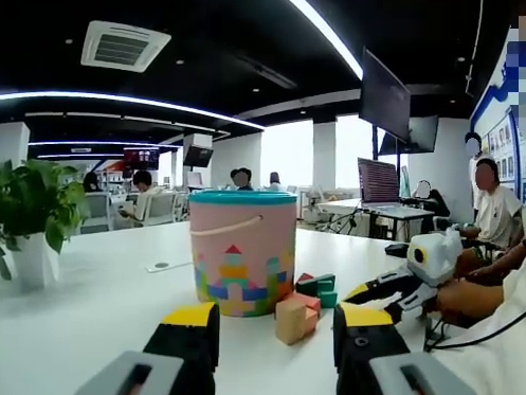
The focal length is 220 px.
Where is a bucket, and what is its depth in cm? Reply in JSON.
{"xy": [242, 231], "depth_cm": 32.4}
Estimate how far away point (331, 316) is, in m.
0.345
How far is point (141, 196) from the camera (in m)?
2.243
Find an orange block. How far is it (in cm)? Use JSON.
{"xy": [311, 303], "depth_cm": 33.7}
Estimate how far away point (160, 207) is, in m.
2.476
